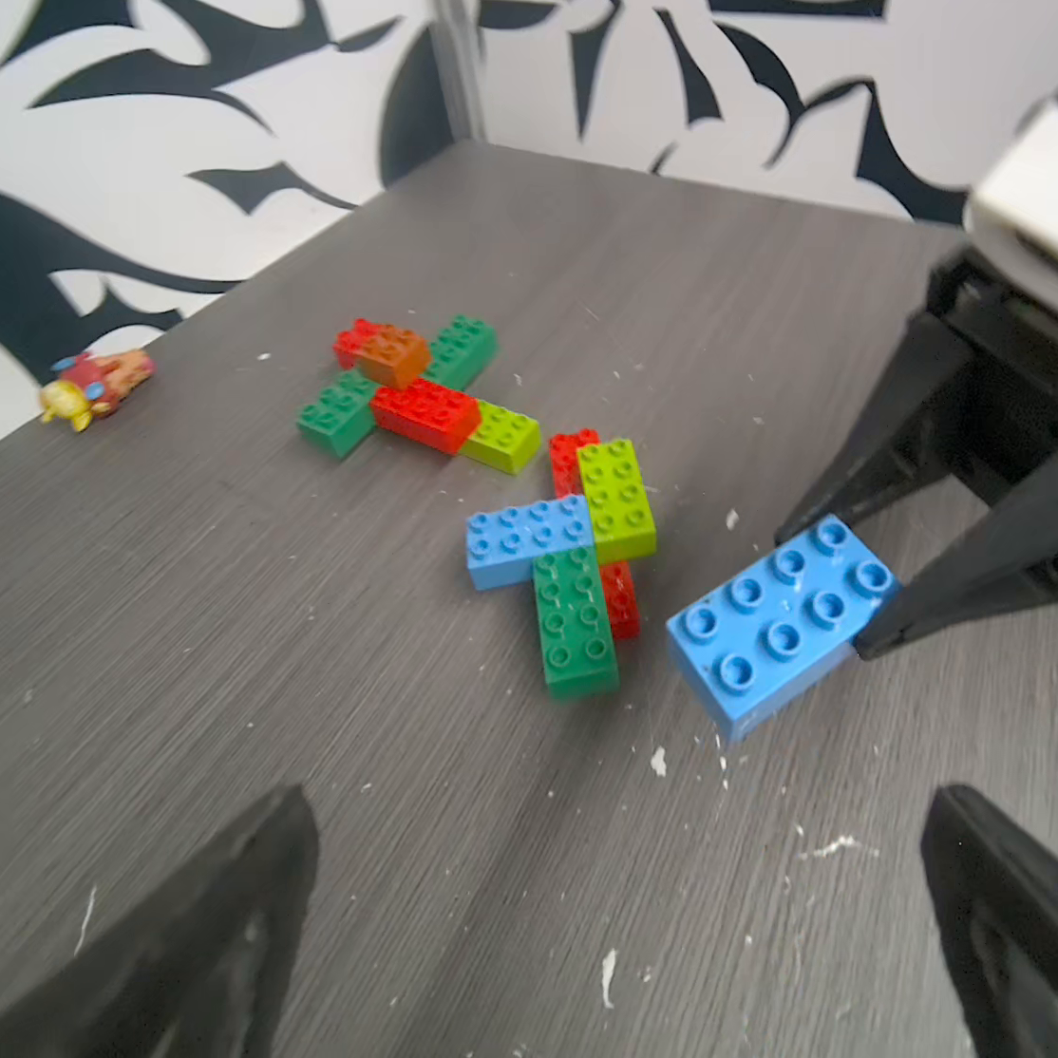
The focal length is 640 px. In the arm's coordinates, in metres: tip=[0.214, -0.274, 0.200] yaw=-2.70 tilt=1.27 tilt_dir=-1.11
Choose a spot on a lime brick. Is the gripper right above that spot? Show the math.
Lime brick: pixel (606, 462)
Where the gripper would land: (646, 1025)
Error right in the picture: about -0.009 m
Error up in the picture: about 0.227 m
Picture right, in the arm's axes = (cos(yaw), sin(yaw)) = (cos(-2.70), sin(-2.70)) = (-0.904, -0.427)
Picture up, in the arm's axes = (-sin(yaw), cos(yaw)) = (0.427, -0.904)
Move = error right * picture right + error up * picture up = -0.009 * (-0.904, -0.427) + 0.227 * (0.427, -0.904) = (0.105, -0.201) m
Target = tip + move = (0.214, -0.274) + (0.105, -0.201) = (0.319, -0.475) m
Distance to move = sqrt(0.105^2 + (-0.201)^2) = 0.227 m
Lined up (within 0.02 m)? 0.227 >= 0.02, so no
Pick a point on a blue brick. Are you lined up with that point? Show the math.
Blue brick: pixel (765, 636)
Where the gripper would land: (646, 1025)
Error right in the picture: about 0.041 m
Error up in the picture: about 0.064 m
Picture right, in the arm's axes = (cos(yaw), sin(yaw)) = (cos(-2.70), sin(-2.70)) = (-0.904, -0.427)
Picture up, in the arm's axes = (-sin(yaw), cos(yaw)) = (0.427, -0.904)
Move = error right * picture right + error up * picture up = 0.041 * (-0.904, -0.427) + 0.064 * (0.427, -0.904) = (-0.010, -0.075) m
Target = tip + move = (0.214, -0.274) + (-0.010, -0.075) = (0.204, -0.349) m
Distance to move = sqrt((-0.010)^2 + (-0.075)^2) = 0.076 m
Lined up (within 0.02 m)? 0.076 >= 0.02, so no
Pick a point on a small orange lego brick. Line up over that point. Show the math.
Small orange lego brick: pixel (391, 359)
Where the gripper would land: (646, 1025)
Error right in the picture: about -0.144 m
Error up in the picture: about 0.304 m
Picture right, in the arm's axes = (cos(yaw), sin(yaw)) = (cos(-2.70), sin(-2.70)) = (-0.904, -0.427)
Picture up, in the arm's axes = (-sin(yaw), cos(yaw)) = (0.427, -0.904)
Move = error right * picture right + error up * picture up = -0.144 * (-0.904, -0.427) + 0.304 * (0.427, -0.904) = (0.260, -0.213) m
Target = tip + move = (0.214, -0.274) + (0.260, -0.213) = (0.474, -0.487) m
Distance to move = sqrt(0.260^2 + (-0.213)^2) = 0.336 m
Already lined up (within 0.02 m)? 0.336 >= 0.02, so no
